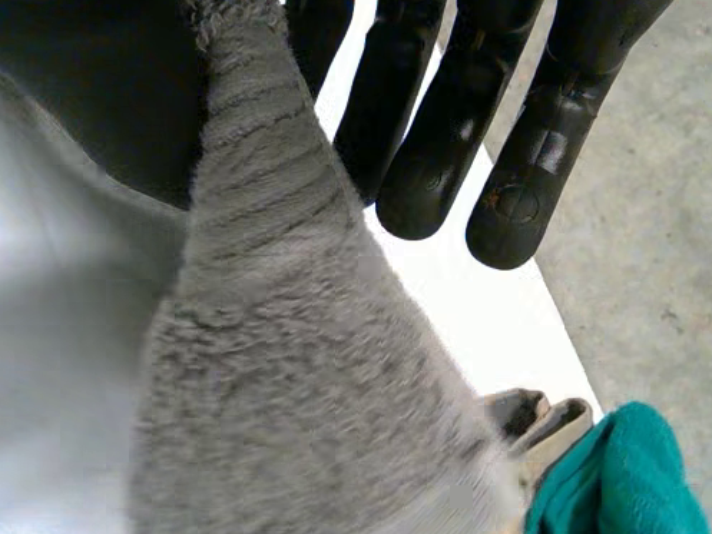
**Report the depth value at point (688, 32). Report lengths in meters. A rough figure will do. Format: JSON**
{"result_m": 0.55}

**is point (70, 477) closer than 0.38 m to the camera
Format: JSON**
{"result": true}

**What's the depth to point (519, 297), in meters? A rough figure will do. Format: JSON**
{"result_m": 0.59}

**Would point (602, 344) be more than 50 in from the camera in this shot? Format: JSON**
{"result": false}

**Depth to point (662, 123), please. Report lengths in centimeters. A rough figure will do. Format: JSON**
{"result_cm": 58}

